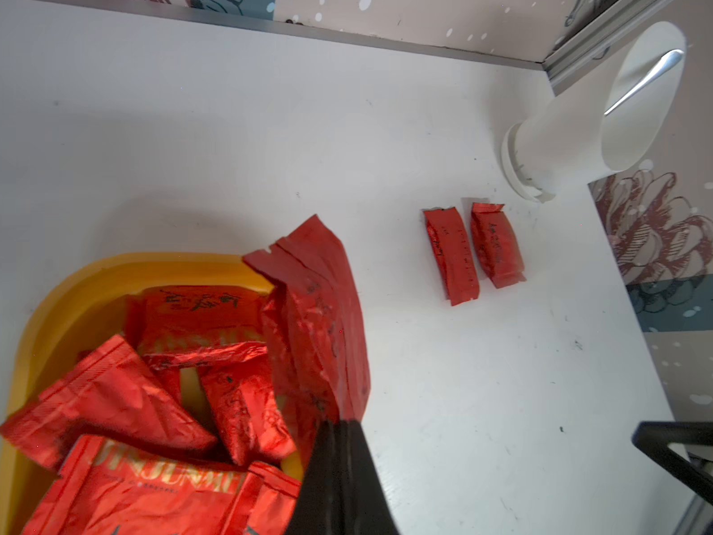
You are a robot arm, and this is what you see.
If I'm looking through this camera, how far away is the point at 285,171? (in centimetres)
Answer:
I'd say 28.8 cm.
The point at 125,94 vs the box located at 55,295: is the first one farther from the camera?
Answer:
Yep.
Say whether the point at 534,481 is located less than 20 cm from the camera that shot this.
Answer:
Nope.
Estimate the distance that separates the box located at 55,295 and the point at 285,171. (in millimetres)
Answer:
Around 194 mm, point to point.
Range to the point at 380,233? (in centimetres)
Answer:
32.6 cm, roughly.
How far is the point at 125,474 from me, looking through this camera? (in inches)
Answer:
Approximately 5.7 in.
